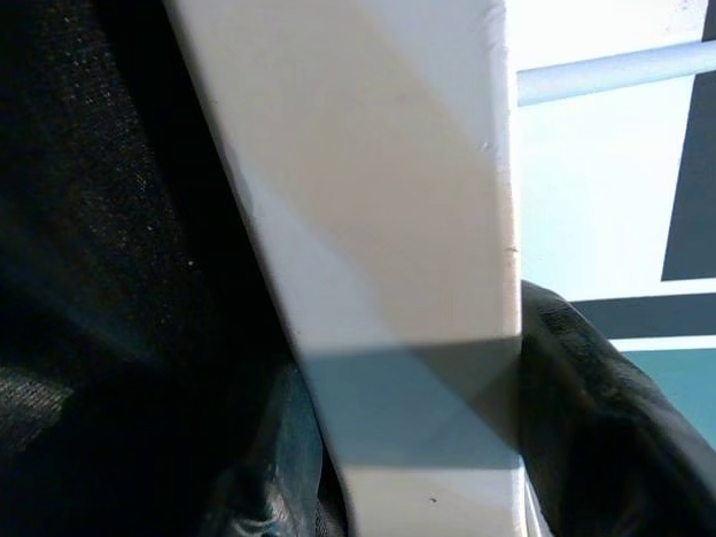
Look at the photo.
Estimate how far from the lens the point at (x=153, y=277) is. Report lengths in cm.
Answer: Looks like 7.5 cm.
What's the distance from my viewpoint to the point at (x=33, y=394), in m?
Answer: 0.070 m or so.
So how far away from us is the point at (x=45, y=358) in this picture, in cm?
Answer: Approximately 7.0 cm.
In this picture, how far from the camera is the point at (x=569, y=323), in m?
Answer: Estimated at 0.070 m.
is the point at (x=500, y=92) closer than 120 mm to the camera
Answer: yes
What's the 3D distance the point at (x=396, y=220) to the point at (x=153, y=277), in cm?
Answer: Around 4.1 cm, point to point.
